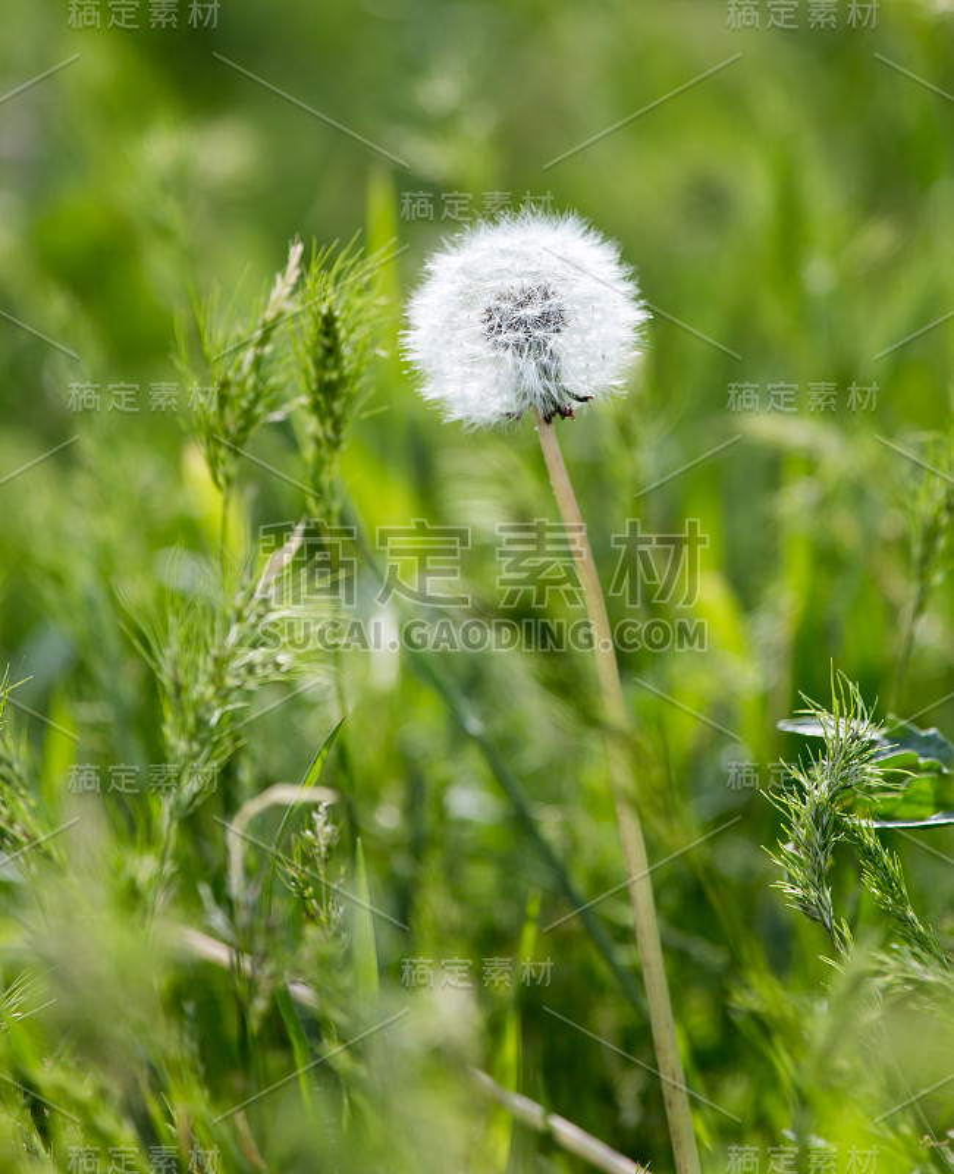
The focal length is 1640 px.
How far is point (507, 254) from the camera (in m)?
0.314
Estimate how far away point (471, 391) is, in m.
0.306
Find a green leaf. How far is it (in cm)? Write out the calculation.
Position in the image: (291, 810)
Edge pixels: (266, 912), (342, 718)
Apparent size = sqrt((342 - 266)^2 + (912 - 718)^2) = 208 px
Real size ≈ 3.8 cm
Distance from the camera = focal length * real size / apparent size = 1640 * 3.8 / 208 = 30.0 cm
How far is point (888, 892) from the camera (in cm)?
28.7
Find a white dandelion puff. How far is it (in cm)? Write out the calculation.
Position in the image: (523, 319)
Edge pixels: (408, 357), (634, 286)
Apparent size = sqrt((634 - 408)^2 + (357 - 286)^2) = 237 px
Real size ≈ 4.5 cm
Distance from the camera = focal length * real size / apparent size = 1640 * 4.5 / 237 = 31.1 cm
